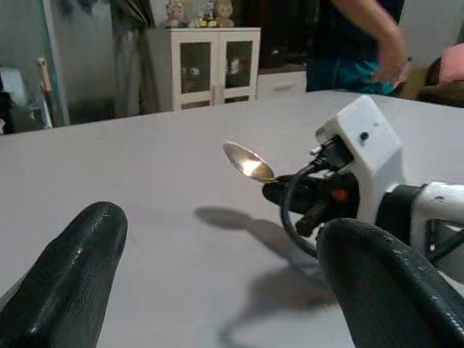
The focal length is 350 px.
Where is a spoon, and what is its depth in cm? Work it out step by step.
Pixel: (246, 161)
Edges: (223, 146), (274, 180)
Size in the image = sqrt((274 - 223)^2 + (180 - 146)^2) = 61 px
Physical size ≈ 6.3 cm
Distance = focal length * physical size / size in the image = 350 * 6.3 / 61 = 36.1 cm
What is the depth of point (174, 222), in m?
0.322
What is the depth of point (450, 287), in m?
0.065
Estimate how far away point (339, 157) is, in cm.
23.2
